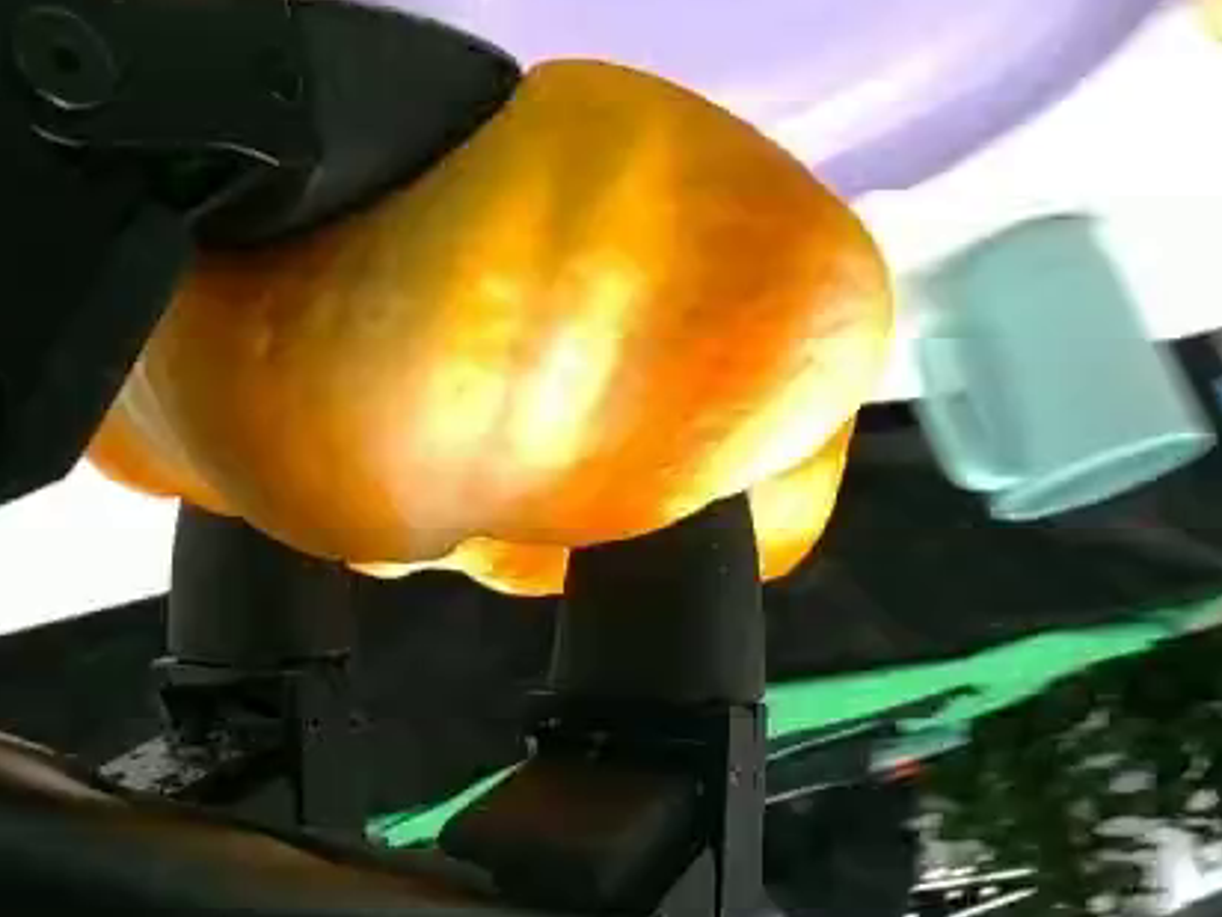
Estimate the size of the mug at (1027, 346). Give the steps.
Real span: about 10.7 cm
Opposite edges: (976, 243), (1102, 496)
Apparent span = sqrt((1102 - 976)^2 + (496 - 243)^2) = 283 px
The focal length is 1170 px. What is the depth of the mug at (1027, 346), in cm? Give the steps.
Depth = focal length * real span / apparent span = 1170 * 10.7 / 283 = 44.2 cm
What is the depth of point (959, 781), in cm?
321.9
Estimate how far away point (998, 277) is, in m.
0.425
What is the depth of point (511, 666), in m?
0.832
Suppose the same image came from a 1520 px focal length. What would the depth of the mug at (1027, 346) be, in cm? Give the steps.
Depth = focal length * real span / apparent span = 1520 * 10.7 / 283 = 57.5 cm
